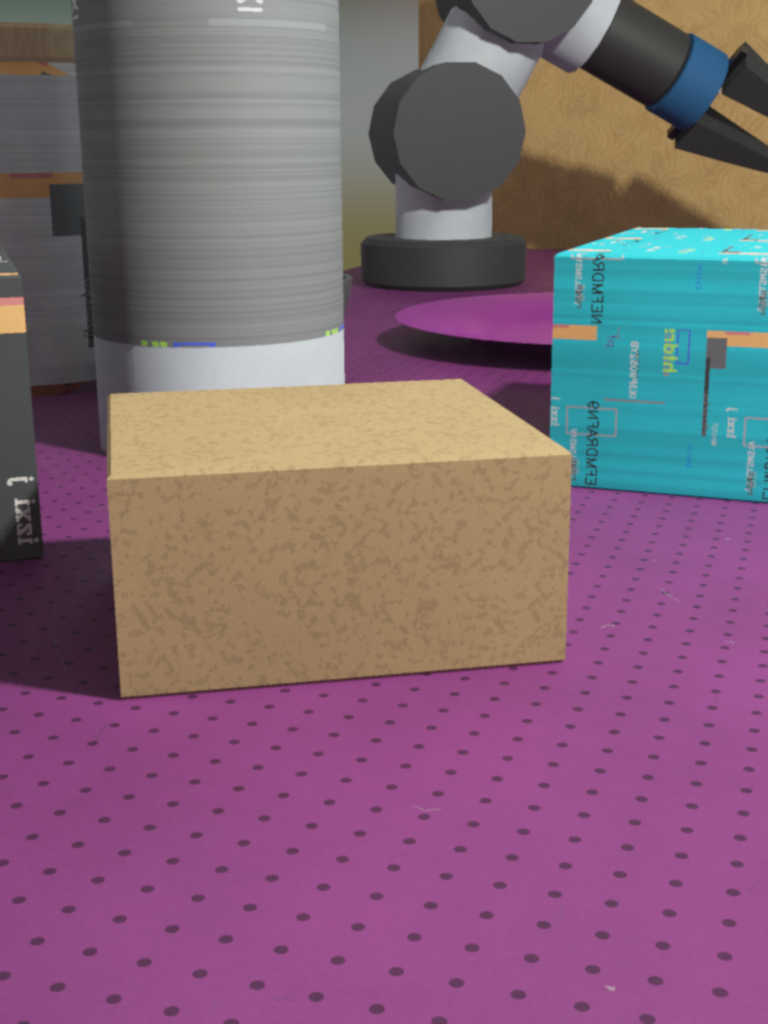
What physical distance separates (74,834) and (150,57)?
0.904ft

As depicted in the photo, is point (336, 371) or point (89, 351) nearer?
point (336, 371)

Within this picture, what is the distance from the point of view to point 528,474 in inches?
10.22

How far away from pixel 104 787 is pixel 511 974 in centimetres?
8.2

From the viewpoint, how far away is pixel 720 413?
387 mm

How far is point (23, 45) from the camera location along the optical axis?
0.52 metres

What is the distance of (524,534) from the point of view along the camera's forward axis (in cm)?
26.3

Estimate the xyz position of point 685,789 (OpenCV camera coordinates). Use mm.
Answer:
(50, 46, 219)

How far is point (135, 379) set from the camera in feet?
1.43

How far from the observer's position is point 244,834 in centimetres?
20.6

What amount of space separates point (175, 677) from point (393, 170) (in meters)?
0.77

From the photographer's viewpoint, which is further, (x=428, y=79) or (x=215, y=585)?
(x=428, y=79)

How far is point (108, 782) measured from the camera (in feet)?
0.73

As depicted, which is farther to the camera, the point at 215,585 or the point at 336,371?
the point at 336,371

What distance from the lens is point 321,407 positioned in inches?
11.97

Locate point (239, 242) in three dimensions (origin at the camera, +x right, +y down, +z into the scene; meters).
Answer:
(-0.046, -0.086, 0.420)

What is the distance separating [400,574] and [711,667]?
0.07 meters
